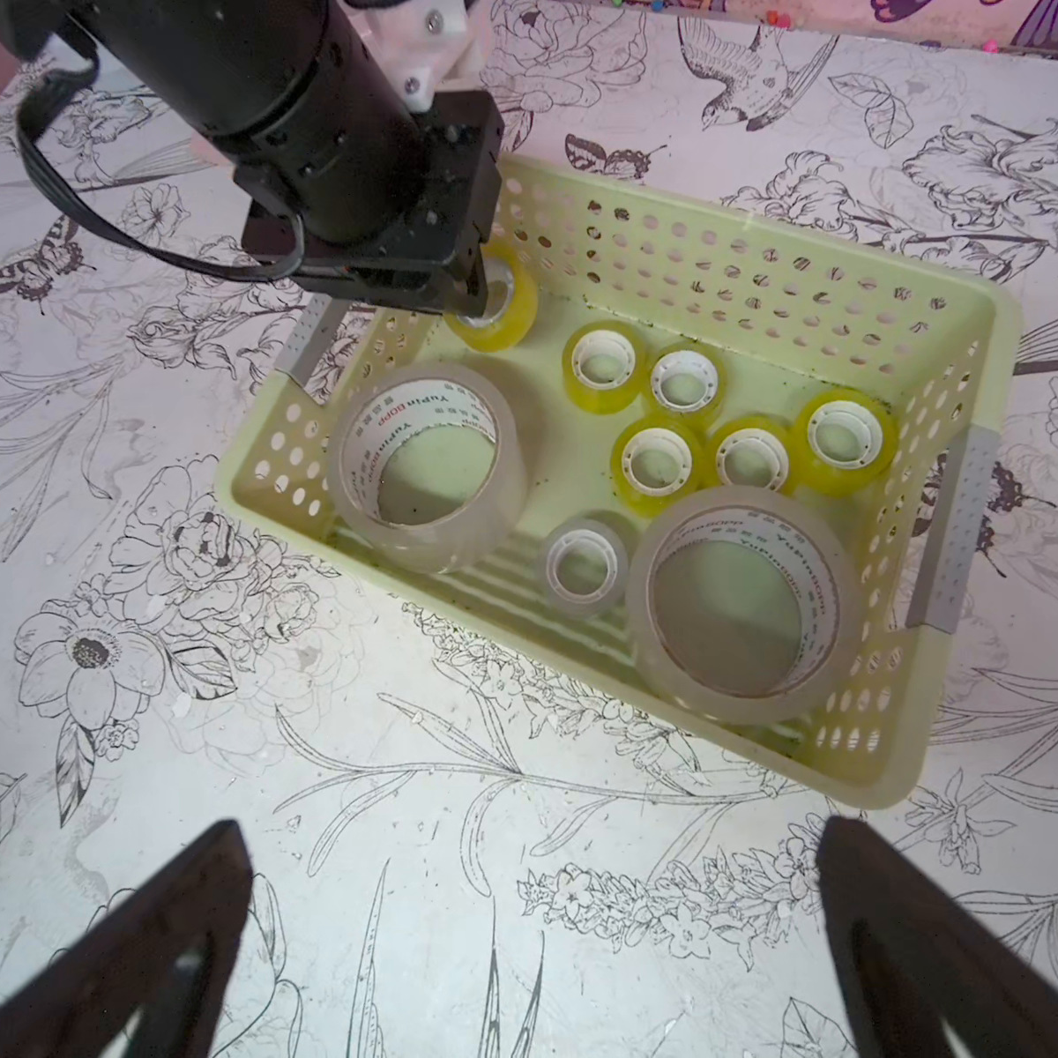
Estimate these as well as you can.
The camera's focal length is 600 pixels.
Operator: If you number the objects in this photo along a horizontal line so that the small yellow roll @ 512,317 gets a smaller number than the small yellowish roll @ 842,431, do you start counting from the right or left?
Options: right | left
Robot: left
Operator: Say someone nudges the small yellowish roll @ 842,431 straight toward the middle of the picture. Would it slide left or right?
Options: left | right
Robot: left
